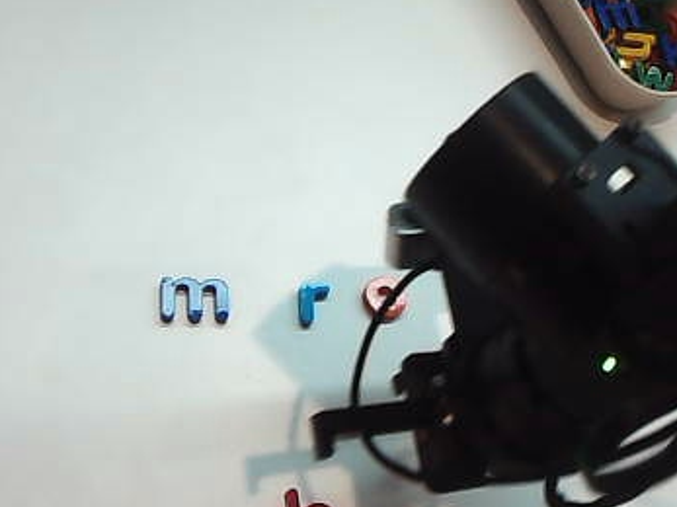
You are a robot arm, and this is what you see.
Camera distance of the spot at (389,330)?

49.3 cm

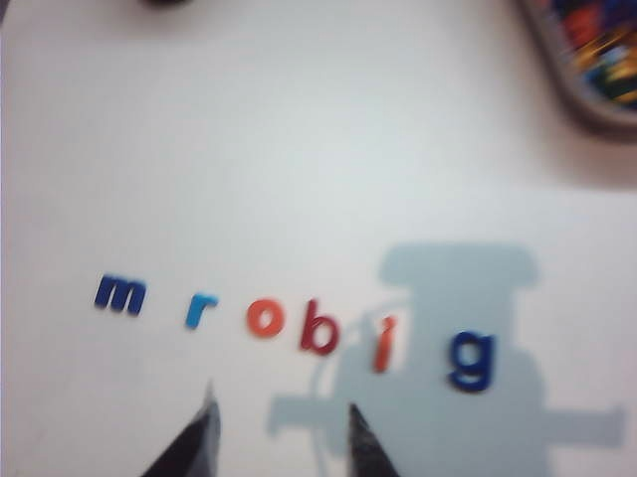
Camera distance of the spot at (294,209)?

30.6 cm

